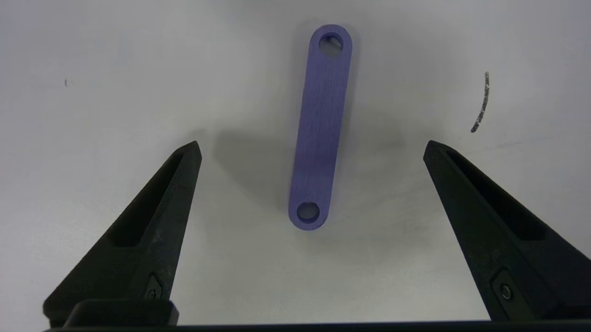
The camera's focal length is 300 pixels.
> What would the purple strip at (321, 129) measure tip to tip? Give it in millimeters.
88
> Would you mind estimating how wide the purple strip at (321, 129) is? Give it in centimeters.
1.8
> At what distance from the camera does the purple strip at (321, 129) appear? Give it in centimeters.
12.8
